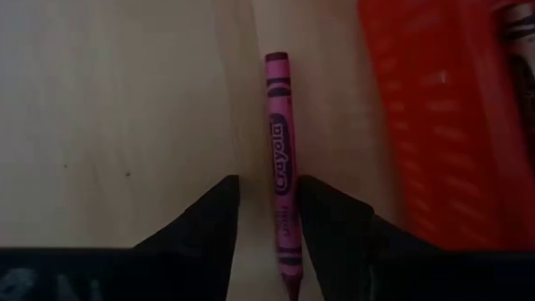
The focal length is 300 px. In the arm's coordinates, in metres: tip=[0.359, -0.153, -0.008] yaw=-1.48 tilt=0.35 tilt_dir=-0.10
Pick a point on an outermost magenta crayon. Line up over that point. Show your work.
Outermost magenta crayon: at (289, 238)
Spot straight below the gripper: (273, 191)
Offset right in the picture: about 0.005 m
Offset up in the picture: about -0.014 m
Picture right, in the arm's axes = (cos(yaw), sin(yaw)) = (cos(-1.48), sin(-1.48)) = (0.091, -0.996)
Picture up, in the arm's axes = (-sin(yaw), cos(yaw)) = (0.996, 0.091)
Move = offset right * picture right + offset up * picture up = 0.005 * (0.091, -0.996) + (-0.014) * (0.996, 0.091) = (-0.013, -0.006) m
Target = tip + move = (0.359, -0.153) + (-0.013, -0.006) = (0.346, -0.159) m
Length of the move = sqrt((-0.013)^2 + (-0.006)^2) = 0.014 m
Lined up already (within 0.02 m)? 0.014 < 0.02, so yes
